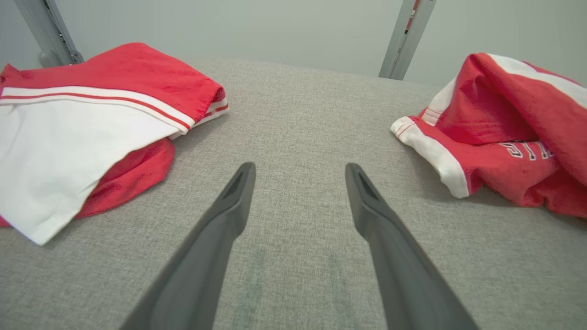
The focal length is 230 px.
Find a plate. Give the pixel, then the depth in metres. I don't see a plate.
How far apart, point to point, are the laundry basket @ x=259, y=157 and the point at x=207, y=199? I can't see the laundry basket here.
